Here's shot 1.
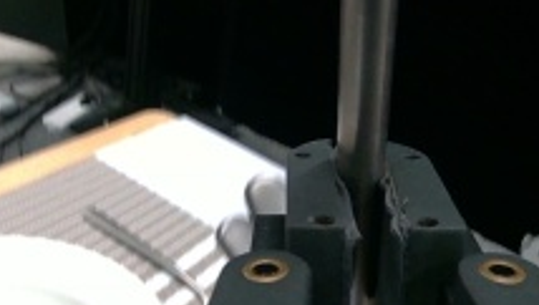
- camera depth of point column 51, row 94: 79 inches.
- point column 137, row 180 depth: 20 inches.
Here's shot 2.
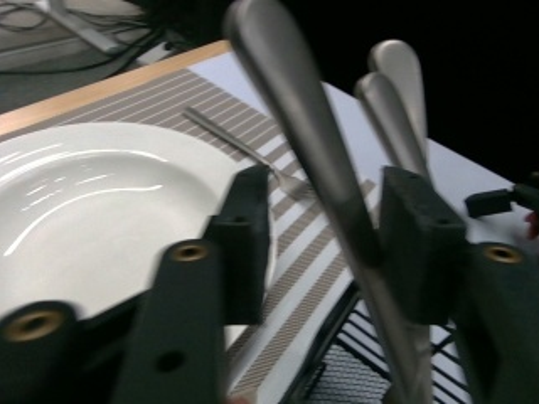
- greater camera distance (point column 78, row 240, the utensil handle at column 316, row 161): Point column 78, row 240.
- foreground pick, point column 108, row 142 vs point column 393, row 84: Point column 393, row 84.
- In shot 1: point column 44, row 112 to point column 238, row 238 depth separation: 67 inches.
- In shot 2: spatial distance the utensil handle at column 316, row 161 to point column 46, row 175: 10 inches.
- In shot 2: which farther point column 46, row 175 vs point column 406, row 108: Point column 46, row 175.
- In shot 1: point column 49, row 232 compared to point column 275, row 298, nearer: Point column 275, row 298.
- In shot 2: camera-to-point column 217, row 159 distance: 12 inches.
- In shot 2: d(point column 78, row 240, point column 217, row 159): 4 inches.
